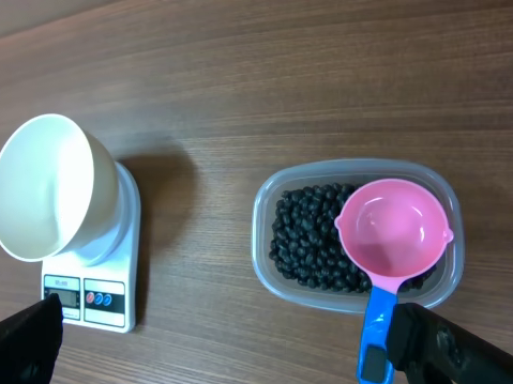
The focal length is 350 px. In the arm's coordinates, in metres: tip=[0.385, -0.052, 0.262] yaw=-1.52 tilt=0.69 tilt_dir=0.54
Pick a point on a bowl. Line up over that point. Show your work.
Bowl: pixel (357, 171)
Where the gripper would land: (324, 274)
Offset right in the image ≈ 0.031 m
Offset up in the image ≈ 0.085 m
Image right, in the arm's axes = (cos(yaw), sin(yaw)) = (cos(-1.52), sin(-1.52)) = (0.051, -0.999)
Image up, in the arm's axes = (-sin(yaw), cos(yaw)) = (0.999, 0.051)
Move = offset right · image right + offset up · image up = 0.031 · (0.051, -0.999) + 0.085 · (0.999, 0.051) = (0.086, -0.027) m
Target = tip + move = (0.385, -0.052) + (0.086, -0.027) = (0.471, -0.079) m
Length of the move = √(0.086² + (-0.027)²) = 0.090 m
Already lined up (within 0.02 m)? 0.090 ≥ 0.02, so no
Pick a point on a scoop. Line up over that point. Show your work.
Scoop: pixel (390, 223)
Where the gripper would land: (324, 274)
Offset right in the image ≈ 0.054 m
Offset up in the image ≈ 0.042 m
Image right, in the arm's axes = (cos(yaw), sin(yaw)) = (cos(-1.52), sin(-1.52)) = (0.051, -0.999)
Image up, in the arm's axes = (-sin(yaw), cos(yaw)) = (0.999, 0.051)
Move = offset right · image right + offset up · image up = 0.054 · (0.051, -0.999) + 0.042 · (0.999, 0.051) = (0.045, -0.052) m
Target = tip + move = (0.385, -0.052) + (0.045, -0.052) = (0.430, -0.104) m
Length of the move = √(0.045² + (-0.052)²) = 0.069 m
Already lined up (within 0.02 m)? 0.069 ≥ 0.02, so no
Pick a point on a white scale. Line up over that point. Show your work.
White scale: pixel (90, 274)
Where the gripper would land: (324, 274)
Offset right in the image ≈ -0.292 m
Offset up in the image ≈ -0.011 m
Image right, in the arm's axes = (cos(yaw), sin(yaw)) = (cos(-1.52), sin(-1.52)) = (0.051, -0.999)
Image up, in the arm's axes = (-sin(yaw), cos(yaw)) = (0.999, 0.051)
Move = offset right · image right + offset up · image up = -0.292 · (0.051, -0.999) + (-0.011) · (0.999, 0.051) = (-0.026, 0.291) m
Target = tip + move = (0.385, -0.052) + (-0.026, 0.291) = (0.359, 0.239) m
Length of the move = √((-0.026)² + 0.291²) = 0.292 m
Already lined up (within 0.02 m)? 0.292 ≥ 0.02, so no
